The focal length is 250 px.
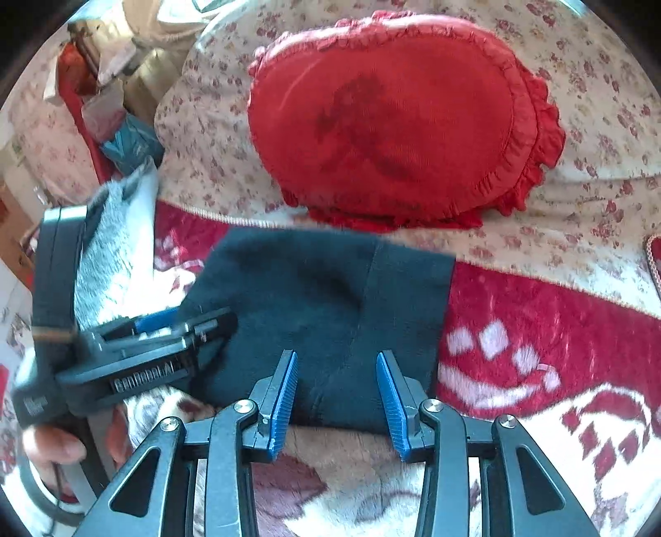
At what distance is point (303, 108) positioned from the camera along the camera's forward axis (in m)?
0.243

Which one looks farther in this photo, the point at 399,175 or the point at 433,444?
the point at 399,175

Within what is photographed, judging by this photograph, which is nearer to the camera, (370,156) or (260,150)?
(370,156)

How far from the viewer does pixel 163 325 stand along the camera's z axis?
191mm

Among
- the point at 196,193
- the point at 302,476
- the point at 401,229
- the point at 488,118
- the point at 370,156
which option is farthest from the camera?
the point at 196,193

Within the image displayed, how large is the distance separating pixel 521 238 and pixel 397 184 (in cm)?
17.3

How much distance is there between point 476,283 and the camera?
0.641 ft

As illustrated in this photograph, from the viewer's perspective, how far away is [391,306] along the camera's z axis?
0.496ft

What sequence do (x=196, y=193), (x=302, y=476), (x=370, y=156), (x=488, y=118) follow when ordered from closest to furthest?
1. (x=302, y=476)
2. (x=488, y=118)
3. (x=370, y=156)
4. (x=196, y=193)

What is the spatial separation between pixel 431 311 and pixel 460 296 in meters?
0.067

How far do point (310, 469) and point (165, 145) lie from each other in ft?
3.085

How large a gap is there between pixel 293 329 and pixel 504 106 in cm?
29.4

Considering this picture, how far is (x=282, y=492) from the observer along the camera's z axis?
0.452 feet

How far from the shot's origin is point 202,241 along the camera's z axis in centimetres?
39.8

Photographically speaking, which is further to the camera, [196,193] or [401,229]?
[196,193]

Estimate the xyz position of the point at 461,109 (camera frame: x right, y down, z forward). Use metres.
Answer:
(0.130, -0.184, 0.182)

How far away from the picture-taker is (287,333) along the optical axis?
0.539ft

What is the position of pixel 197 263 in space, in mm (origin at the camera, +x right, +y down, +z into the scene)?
(-213, -46, 362)

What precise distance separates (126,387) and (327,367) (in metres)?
0.111

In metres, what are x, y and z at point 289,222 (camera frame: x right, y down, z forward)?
(-0.071, -0.117, 0.411)

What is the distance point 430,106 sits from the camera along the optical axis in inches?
7.56

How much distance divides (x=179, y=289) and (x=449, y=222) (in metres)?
0.391

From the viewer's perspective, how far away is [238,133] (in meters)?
0.433
